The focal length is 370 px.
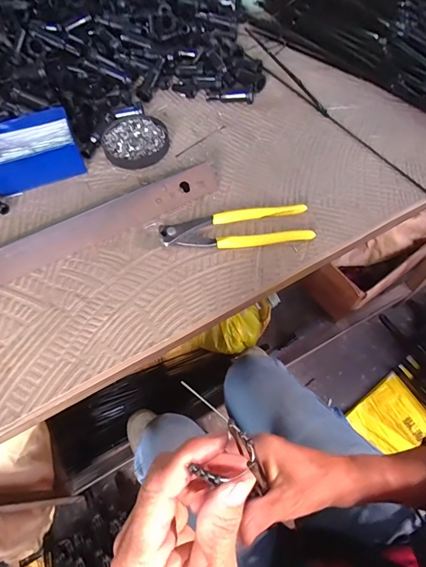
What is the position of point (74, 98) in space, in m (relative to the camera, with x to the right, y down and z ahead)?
(-0.193, -0.259, 0.514)

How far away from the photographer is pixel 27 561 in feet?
2.99

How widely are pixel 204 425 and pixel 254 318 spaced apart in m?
0.35

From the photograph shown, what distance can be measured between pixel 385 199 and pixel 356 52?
0.27 m

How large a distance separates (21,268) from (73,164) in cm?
15.0

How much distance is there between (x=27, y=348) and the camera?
1.178 feet

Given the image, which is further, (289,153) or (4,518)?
(4,518)

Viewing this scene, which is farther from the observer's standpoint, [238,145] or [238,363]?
[238,363]

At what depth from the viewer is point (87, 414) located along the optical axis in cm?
104.3

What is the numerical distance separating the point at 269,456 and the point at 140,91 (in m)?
0.49

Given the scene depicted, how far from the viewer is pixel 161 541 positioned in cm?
17.5

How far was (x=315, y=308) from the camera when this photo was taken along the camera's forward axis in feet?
3.93

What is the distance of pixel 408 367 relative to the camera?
112.5cm

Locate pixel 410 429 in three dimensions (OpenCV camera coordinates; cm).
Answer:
(55.7, 41.2, 103.8)

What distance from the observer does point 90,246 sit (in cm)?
41.4

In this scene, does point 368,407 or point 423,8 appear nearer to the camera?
point 423,8

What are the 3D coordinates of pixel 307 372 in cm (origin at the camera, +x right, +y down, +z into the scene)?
(28.2, 26.5, 109.7)

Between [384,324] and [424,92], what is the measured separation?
2.730 ft

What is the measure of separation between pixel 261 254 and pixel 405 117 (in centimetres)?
31.0

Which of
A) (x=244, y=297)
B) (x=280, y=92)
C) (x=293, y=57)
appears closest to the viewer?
(x=244, y=297)

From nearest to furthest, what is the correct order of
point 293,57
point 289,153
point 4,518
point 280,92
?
point 289,153
point 280,92
point 293,57
point 4,518

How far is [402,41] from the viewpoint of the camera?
19.99 inches

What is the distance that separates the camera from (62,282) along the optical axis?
0.39 metres
